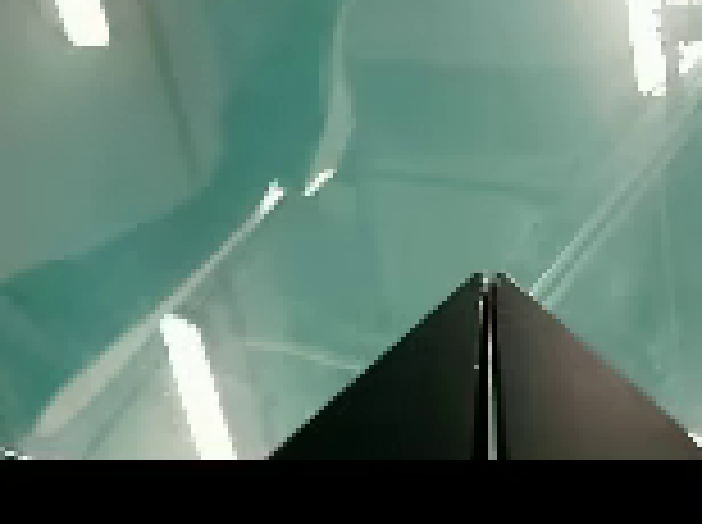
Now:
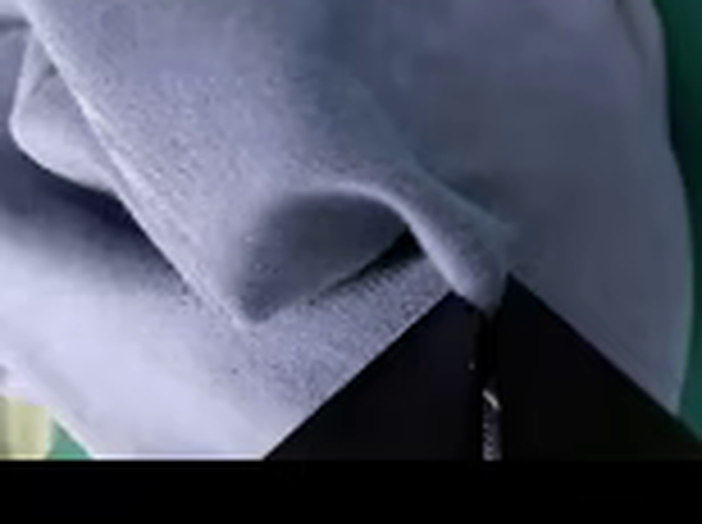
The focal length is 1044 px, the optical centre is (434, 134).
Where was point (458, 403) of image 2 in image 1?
on the gripper
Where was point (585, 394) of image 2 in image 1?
on the gripper
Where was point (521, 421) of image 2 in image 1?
on the gripper
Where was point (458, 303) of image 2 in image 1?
on the gripper
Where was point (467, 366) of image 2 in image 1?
on the gripper
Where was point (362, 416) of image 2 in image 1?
on the gripper
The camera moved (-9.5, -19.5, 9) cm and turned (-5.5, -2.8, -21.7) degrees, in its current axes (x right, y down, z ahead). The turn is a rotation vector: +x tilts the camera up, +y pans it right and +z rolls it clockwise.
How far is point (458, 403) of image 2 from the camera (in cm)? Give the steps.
In image 1: it moves with the camera, so can't triangulate
Depth ~ 12.1 cm
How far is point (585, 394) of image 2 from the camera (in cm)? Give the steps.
In image 1: it moves with the camera, so can't triangulate
Depth ~ 12.0 cm
